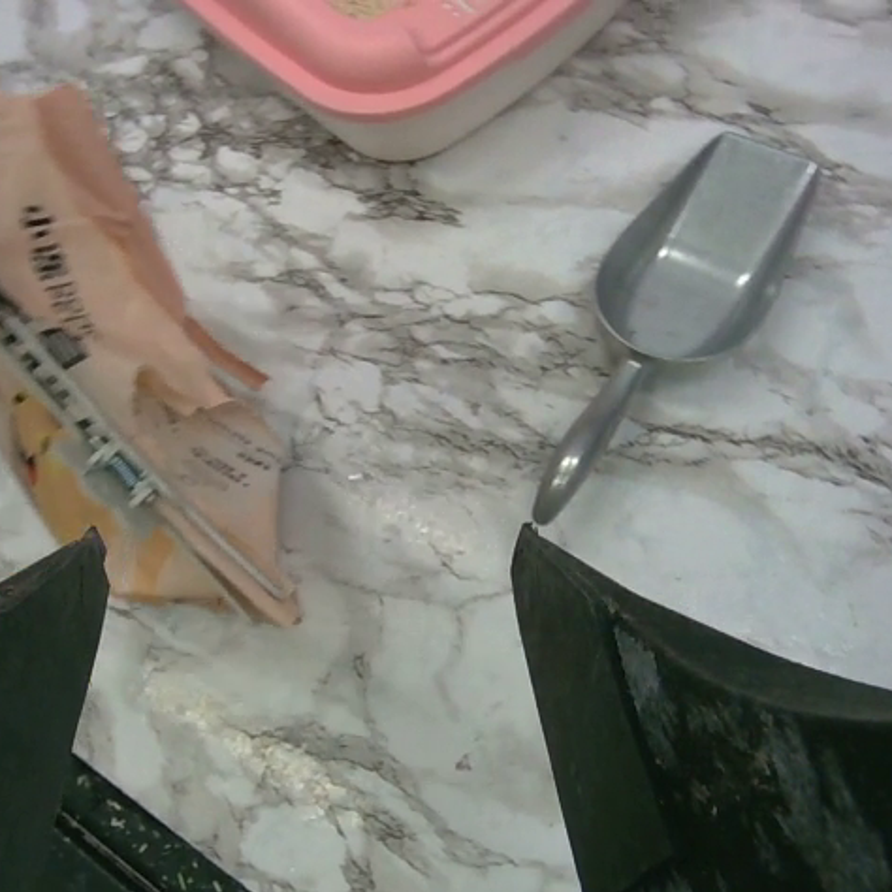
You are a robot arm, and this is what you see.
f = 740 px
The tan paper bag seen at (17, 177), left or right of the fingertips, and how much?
Left: 12.3 centimeters
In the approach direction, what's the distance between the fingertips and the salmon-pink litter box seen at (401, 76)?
31.1 centimeters
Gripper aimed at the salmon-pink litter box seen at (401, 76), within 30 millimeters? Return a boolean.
False
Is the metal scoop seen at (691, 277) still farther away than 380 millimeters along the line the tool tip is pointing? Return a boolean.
False
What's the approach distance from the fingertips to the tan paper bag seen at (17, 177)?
19.8 centimeters
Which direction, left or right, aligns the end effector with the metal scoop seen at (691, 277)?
Right
